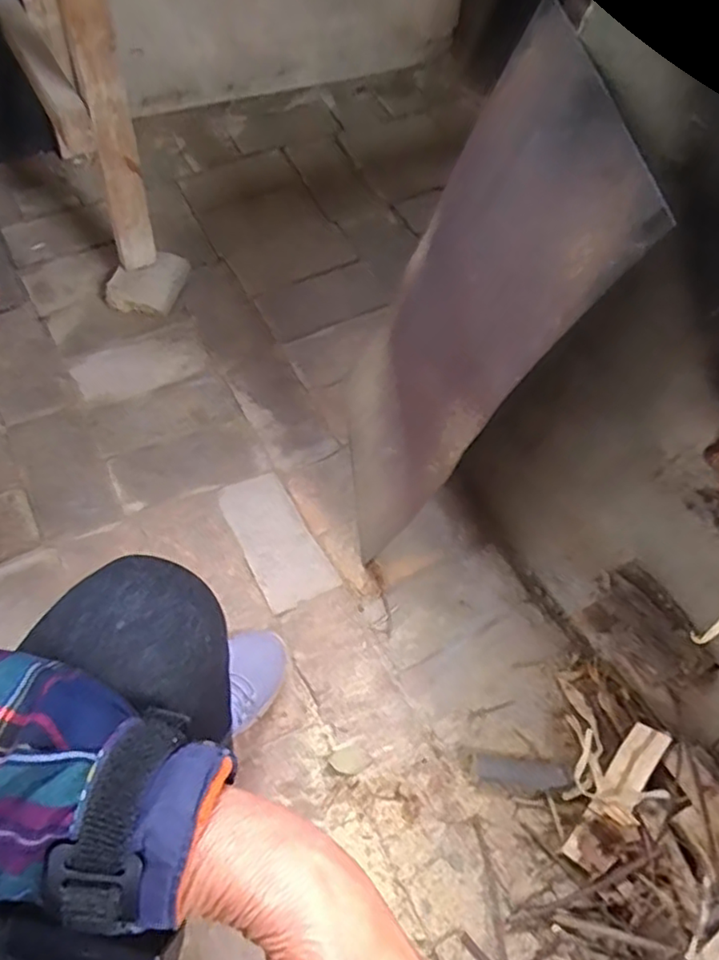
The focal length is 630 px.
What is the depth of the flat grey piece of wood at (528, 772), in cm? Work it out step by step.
Opposite edges: (469, 770), (574, 783)
Actual span ≈ 12.5 cm
Apparent span = √((574 − 469)² + (783 − 770)²) = 106 px
Distance = focal length × actual span ÷ apparent span = 630 × 12.5 ÷ 106 = 74.3 cm
